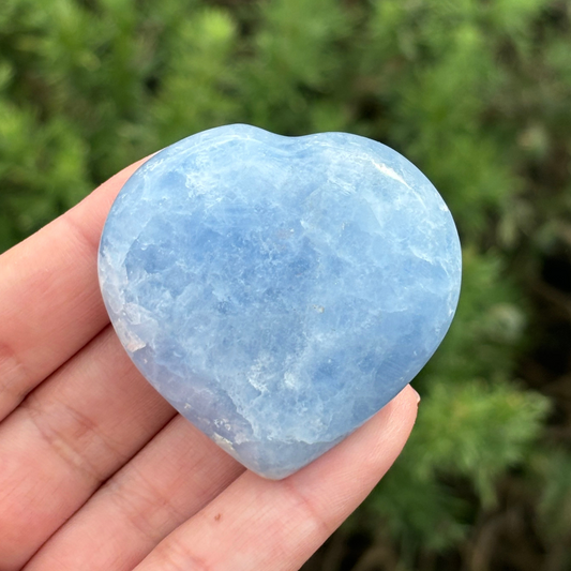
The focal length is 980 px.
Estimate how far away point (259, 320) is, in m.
0.154
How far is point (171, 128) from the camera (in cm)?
19.5
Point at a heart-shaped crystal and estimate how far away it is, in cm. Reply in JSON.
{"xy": [279, 286], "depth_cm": 15.4}
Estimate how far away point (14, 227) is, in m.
0.204
